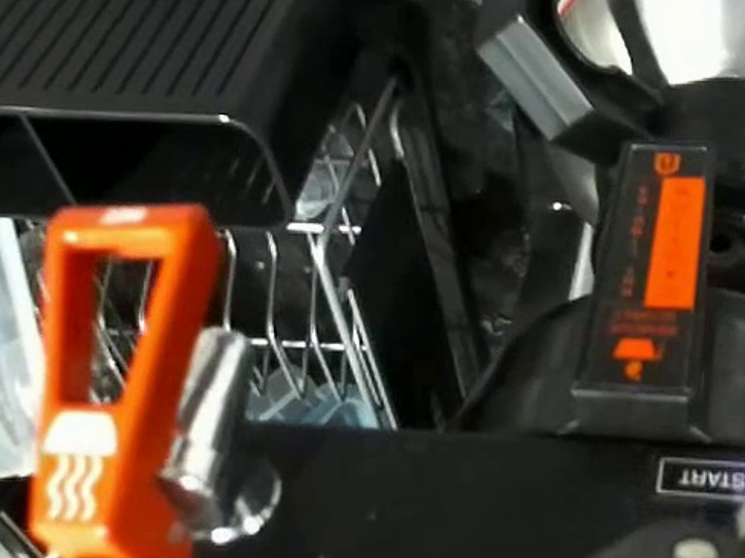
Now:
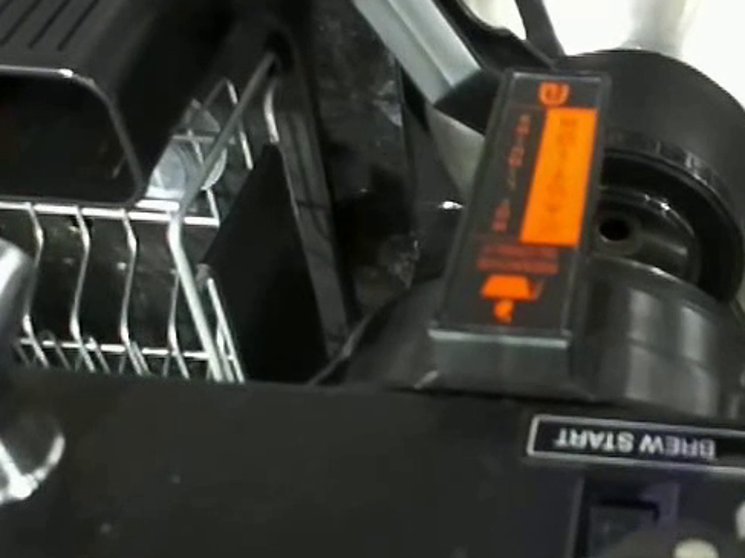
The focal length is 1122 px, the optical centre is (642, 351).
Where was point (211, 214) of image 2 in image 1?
[345, 224]
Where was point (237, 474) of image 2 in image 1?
[420, 512]
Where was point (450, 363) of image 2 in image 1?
[588, 415]
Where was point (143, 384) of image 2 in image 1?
[337, 430]
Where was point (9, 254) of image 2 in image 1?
[238, 341]
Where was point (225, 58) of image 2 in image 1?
[355, 85]
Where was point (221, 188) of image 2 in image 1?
[351, 197]
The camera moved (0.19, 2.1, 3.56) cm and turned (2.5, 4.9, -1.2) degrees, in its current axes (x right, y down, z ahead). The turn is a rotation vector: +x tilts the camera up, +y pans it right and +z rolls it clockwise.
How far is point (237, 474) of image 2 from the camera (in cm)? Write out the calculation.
In image 1: (420, 512)
Lens distortion: small
Without the rotation = (420, 512) rotated by (-2.5, -4.9, 1.2) degrees = (312, 560)
Shift in y = 560 - 474 = 86 px
Pixels from centre = 560 - 351 = 209 px
Depth = (focal length * move down - pixels from centre * move ahead) / shift = (1122 * 2.1 - 209 * 3.56) / 86 = (2356.2 - 744.04) / 86 = 1612.16 / 86 = 18.7 cm
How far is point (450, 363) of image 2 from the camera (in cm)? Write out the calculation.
In image 1: (588, 415)
Lens distortion: small
Without the rotation = (588, 415) rotated by (-2.5, -4.9, 1.2) degrees = (489, 463)
Shift in y = 463 - 363 = 100 px
Pixels from centre = 463 - 351 = 112 px
Depth = (focal length * move down - pixels from centre * move ahead) / shift = (1122 * 2.1 - 112 * 3.56) / 100 = (2356.2 - 398.72) / 100 = 1957.48 / 100 = 19.6 cm
